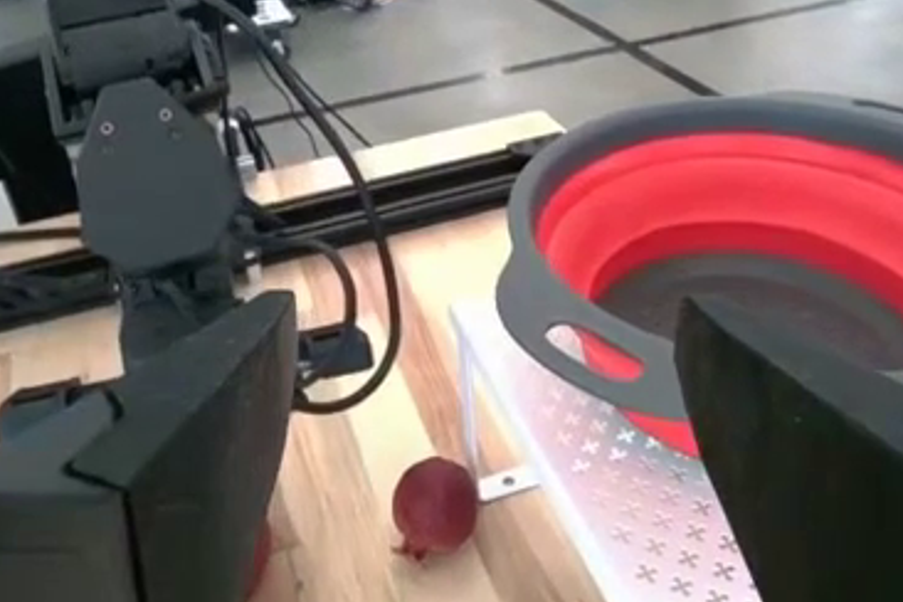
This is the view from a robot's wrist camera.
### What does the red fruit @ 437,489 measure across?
0.045 metres

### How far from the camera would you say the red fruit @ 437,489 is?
0.426 metres

